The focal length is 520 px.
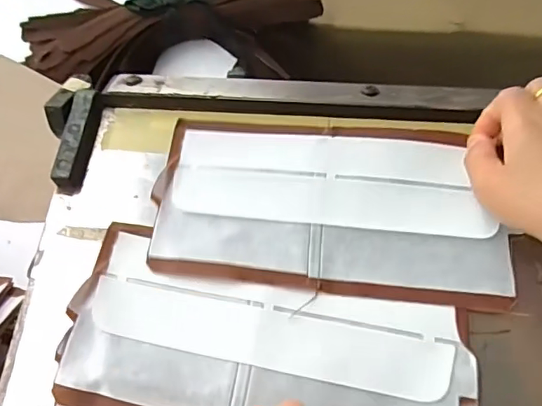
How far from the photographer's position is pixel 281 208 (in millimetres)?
353

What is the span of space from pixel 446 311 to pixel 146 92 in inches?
10.08

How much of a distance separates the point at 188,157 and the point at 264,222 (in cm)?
7.7

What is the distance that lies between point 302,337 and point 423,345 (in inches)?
2.75

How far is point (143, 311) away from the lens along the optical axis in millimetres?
312

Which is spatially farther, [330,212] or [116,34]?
[116,34]

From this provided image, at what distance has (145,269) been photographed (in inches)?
12.94

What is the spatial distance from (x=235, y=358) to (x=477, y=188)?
18.1cm

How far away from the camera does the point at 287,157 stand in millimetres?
373

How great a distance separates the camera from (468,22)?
64.8cm

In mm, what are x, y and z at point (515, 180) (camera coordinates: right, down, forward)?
(137, -12, 314)

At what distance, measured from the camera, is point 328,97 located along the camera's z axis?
15.73 inches

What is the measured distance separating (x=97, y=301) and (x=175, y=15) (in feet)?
1.184

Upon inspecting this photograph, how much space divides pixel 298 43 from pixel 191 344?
0.435 metres

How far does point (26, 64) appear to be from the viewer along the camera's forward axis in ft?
1.882

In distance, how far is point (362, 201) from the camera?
35.5 centimetres

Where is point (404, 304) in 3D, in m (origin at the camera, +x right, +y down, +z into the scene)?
(0.081, 0.062, 0.325)

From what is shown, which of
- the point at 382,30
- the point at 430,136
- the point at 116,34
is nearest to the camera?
the point at 430,136

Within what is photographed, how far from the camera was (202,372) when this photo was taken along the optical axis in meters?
0.297

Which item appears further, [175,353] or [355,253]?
[355,253]

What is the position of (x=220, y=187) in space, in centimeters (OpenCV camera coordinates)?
(-3.6, -1.1, 36.0)

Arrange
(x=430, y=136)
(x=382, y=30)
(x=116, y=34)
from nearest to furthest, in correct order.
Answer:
(x=430, y=136), (x=116, y=34), (x=382, y=30)

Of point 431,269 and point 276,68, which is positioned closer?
point 431,269
